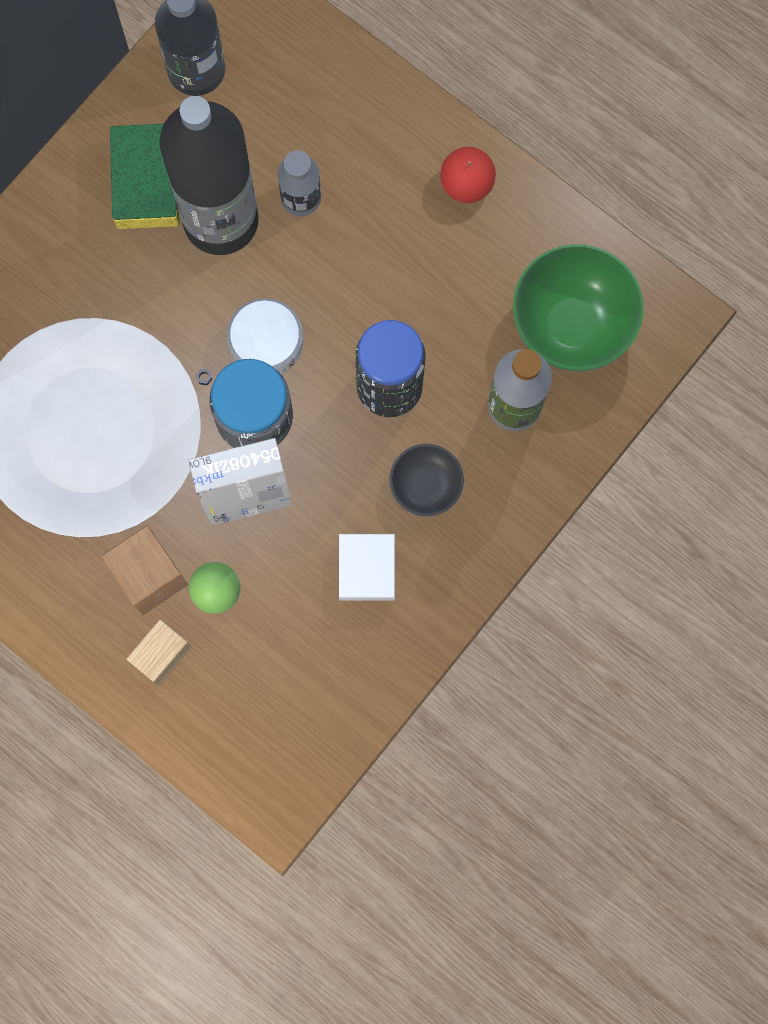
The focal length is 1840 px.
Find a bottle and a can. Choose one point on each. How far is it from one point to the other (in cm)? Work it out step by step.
Bottle: pixel (519, 389), depth ≈ 194.6 cm
Can: pixel (266, 333), depth ≈ 206.8 cm
Difference across the image ≈ 28.4 cm
Depth difference = 206.8 - 194.6 = 12.2 cm
Straight-line distance = √(difference across the image² + depth difference²) = √(28.4² + 12.2²) = 30.9 cm
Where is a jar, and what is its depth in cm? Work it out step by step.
Position in the image: (390, 368)
Edge pixels: (356, 368), (423, 368)
Span in the image = 423 - 356 = 67 px
Real span ≈ 7.2 cm
Distance = focal length × real span / span in the image = 1840 × 7.2 / 67 = 197.7 cm
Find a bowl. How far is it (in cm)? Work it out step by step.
Position in the image: (578, 307)
Edge pixels: (527, 268), (629, 346)
Span in the image = √((629 - 527)² + (346 - 268)²) = 128 px
Real span ≈ 14.4 cm
Distance = focal length × real span / span in the image = 1840 × 14.4 / 128 = 207.0 cm
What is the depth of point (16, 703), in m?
2.860
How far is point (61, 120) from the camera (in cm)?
294.2
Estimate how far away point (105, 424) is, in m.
2.079
